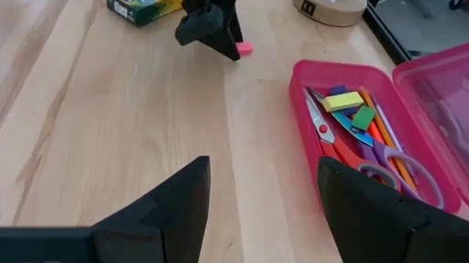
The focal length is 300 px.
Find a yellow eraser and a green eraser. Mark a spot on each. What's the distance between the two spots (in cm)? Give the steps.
Yellow eraser: pixel (339, 102), depth ≈ 37.7 cm
Green eraser: pixel (365, 113), depth ≈ 37.0 cm
Difference across the image ≈ 3.4 cm
Depth difference = 37.7 - 37.0 = 0.7 cm
Distance = √(difference across the image² + depth difference²) = √(3.4² + 0.7²) = 3.5 cm
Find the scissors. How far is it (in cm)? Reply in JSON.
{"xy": [377, 151], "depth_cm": 33.2}
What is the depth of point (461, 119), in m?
0.37
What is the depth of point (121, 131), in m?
0.32
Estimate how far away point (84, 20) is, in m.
0.43
